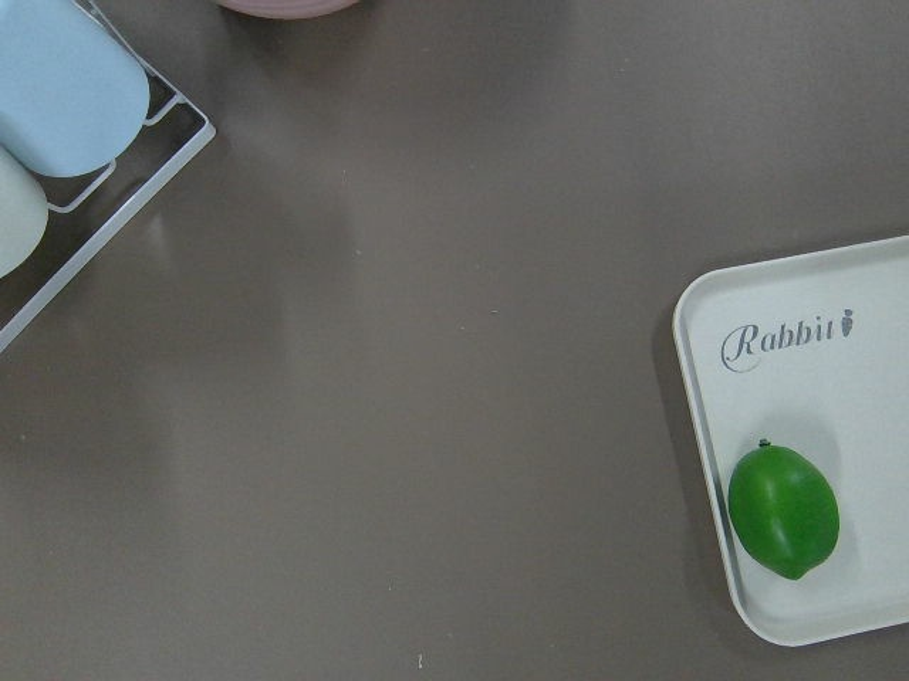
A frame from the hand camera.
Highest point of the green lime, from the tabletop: 1.8 in
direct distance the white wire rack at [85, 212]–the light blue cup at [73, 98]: 4.5 in
